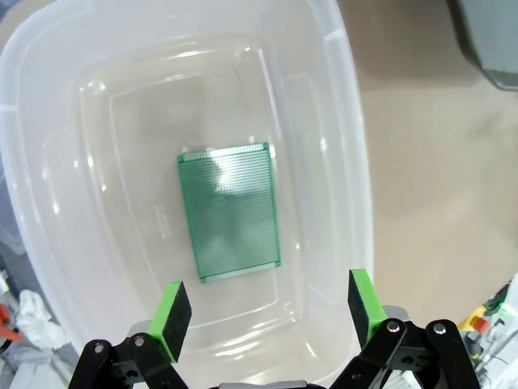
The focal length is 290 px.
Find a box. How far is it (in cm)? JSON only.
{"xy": [48, 268], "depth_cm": 14.7}
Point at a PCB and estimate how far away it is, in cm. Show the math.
Pixel: (231, 212)
Edges: (222, 149), (241, 273)
Size in pixels = √((241 - 222)² + (273 - 149)²) = 125 px
Real size ≈ 12.0 cm
Depth = focal length · real size / size in pixels = 290 · 12.0 / 125 = 27.8 cm
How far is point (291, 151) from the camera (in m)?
0.272
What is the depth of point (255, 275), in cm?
28.7
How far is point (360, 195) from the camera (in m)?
0.188
